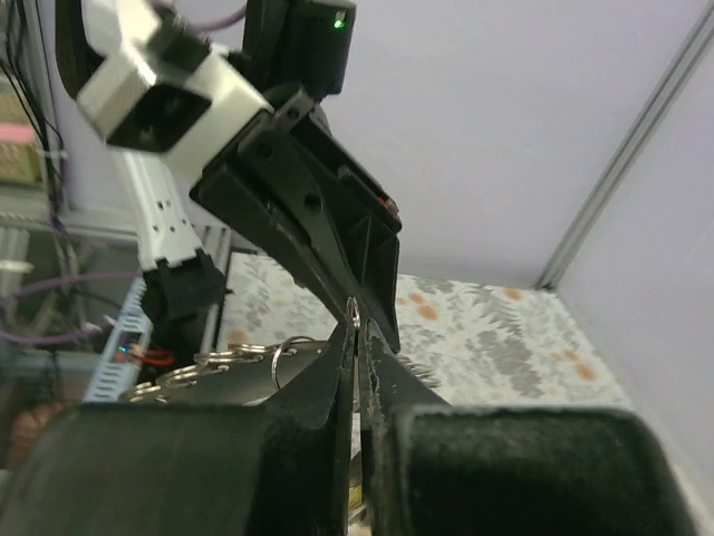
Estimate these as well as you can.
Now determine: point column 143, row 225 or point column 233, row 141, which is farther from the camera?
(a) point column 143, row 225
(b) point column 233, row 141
a
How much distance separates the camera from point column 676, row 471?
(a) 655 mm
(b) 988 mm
a
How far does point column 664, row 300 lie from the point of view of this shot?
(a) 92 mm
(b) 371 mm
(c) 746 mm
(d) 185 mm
c
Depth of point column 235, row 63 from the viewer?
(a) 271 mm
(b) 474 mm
a
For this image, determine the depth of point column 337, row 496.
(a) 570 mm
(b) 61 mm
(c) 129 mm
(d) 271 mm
b
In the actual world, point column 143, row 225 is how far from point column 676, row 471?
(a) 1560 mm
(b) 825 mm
b
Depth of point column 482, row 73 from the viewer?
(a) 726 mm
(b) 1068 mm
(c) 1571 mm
a
